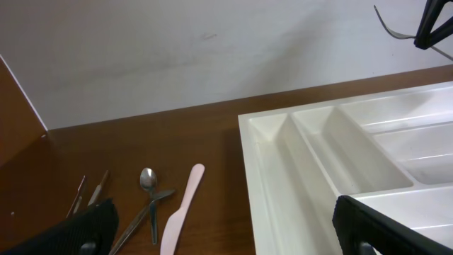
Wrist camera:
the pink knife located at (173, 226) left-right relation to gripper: Left.
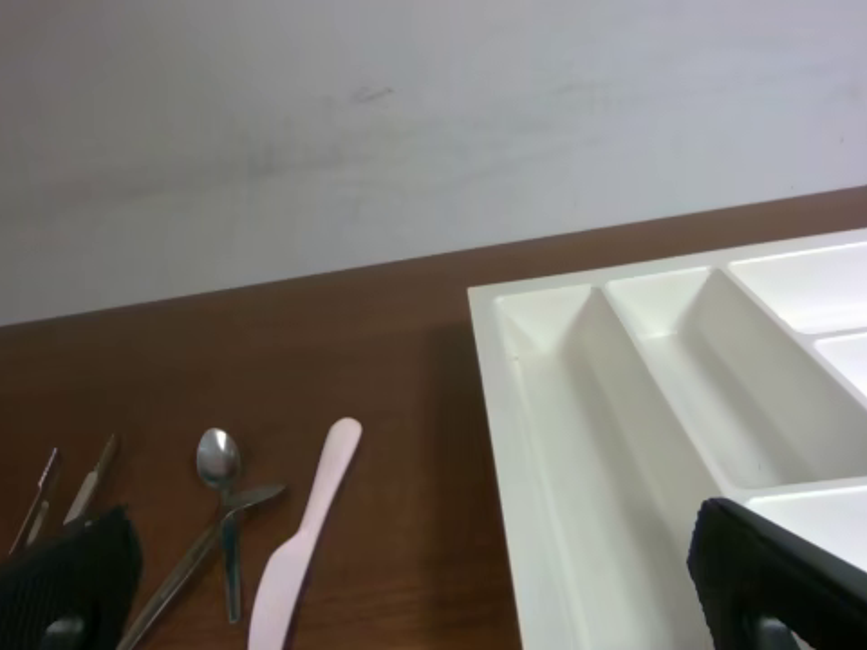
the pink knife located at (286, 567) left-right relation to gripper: Left.
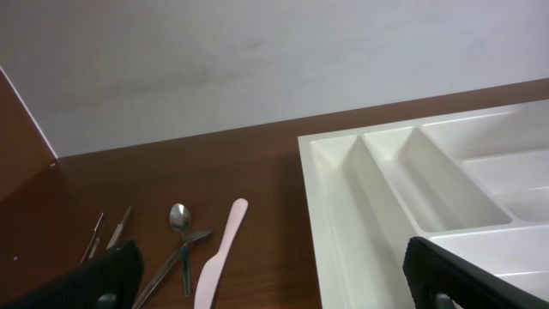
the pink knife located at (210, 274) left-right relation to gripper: Left.
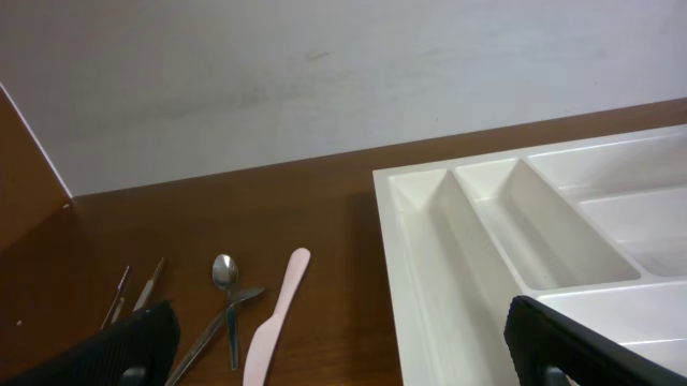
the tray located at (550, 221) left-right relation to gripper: Right.
